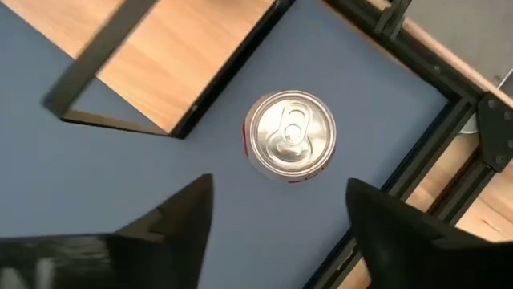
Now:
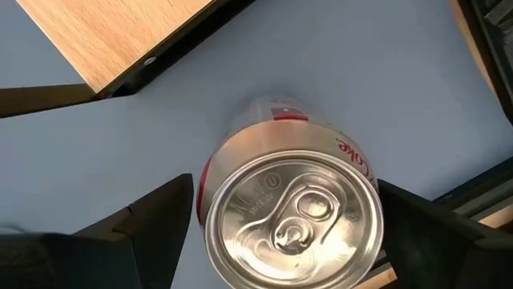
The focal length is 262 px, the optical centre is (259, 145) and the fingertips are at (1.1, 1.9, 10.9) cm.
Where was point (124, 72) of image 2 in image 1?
[182, 117]
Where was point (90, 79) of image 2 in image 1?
[164, 126]
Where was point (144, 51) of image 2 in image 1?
[192, 101]
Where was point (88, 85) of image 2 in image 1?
[162, 131]
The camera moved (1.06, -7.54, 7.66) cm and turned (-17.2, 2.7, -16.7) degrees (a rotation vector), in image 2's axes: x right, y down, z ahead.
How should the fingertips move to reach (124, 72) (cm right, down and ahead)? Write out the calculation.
In image 1: (182, 117)
Lens distortion: small
Without the rotation = (182, 117) rotated by (17.2, -2.7, 16.7) degrees = (185, 6)
Parallax in y = 6 - 72 = -66 px
Pixels from centre = 6 - 145 = -139 px
Depth = (focal length * move down - pixels from centre * move ahead) / parallax = (262 * (-7.54) - (-139) * 7.66) / (-66) = (-1975.48 - (-1064.74)) / (-66) = -910.74 / (-66) = 13.8 cm
Right of the camera = (x - centre x) * depth / focal length = (124 - 259) * 13.8 / 262 = -7.1 cm
Down from the camera = (y - centre y) * depth / focal length = (72 - 145) * 13.8 / 262 = -3.8 cm
From the fingertips = (right, down, depth) - fingertips = (-7.1, -3.8, 13.8) - (1.1, 1.9, 10.9) = (-8.2, -5.7, 2.9) cm
Between the fingers? no
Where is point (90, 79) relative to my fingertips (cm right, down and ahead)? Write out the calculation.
In image 1: (164, 126)
Lens distortion: small
Without the rotation = (164, 126) rotated by (17.2, -2.7, 16.7) degrees = (164, 10)
Parallax in x = 164 - 90 = 74 px
Pixels from centre = 164 - 259 = -95 px
Depth = (focal length * move right - pixels from centre * move ahead) / parallax = (262 * 1.06 - (-95) * 7.66) / 74 = (277.72 - (-727.7)) / 74 = 1005.42 / 74 = 13.6 cm
Right of the camera = (x - centre x) * depth / focal length = (90 - 259) * 13.6 / 262 = -8.8 cm
Down from the camera = (y - centre y) * depth / focal length = (79 - 145) * 13.6 / 262 = -3.4 cm
From the fingertips = (right, down, depth) - fingertips = (-8.8, -3.4, 13.6) - (1.1, 1.9, 10.9) = (-9.9, -5.3, 2.7) cm
Between the fingers? no
